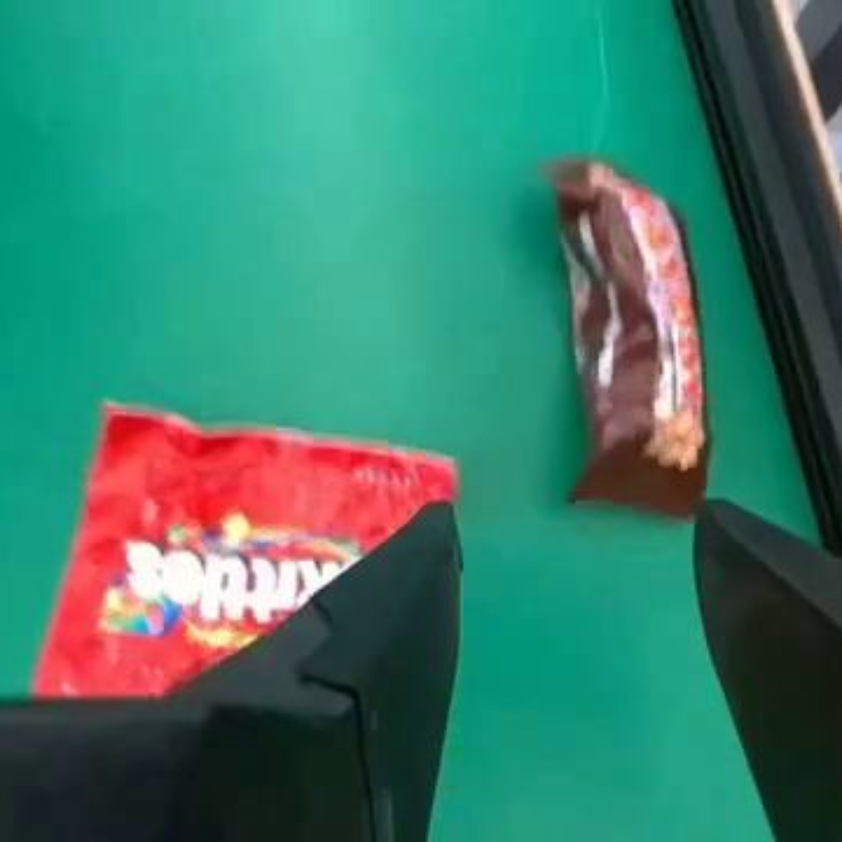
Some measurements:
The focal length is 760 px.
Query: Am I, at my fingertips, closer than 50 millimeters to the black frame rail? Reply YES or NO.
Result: NO
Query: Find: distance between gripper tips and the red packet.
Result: 96 millimeters
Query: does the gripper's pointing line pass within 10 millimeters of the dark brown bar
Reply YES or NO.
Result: NO
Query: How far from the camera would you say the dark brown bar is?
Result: 173 millimeters
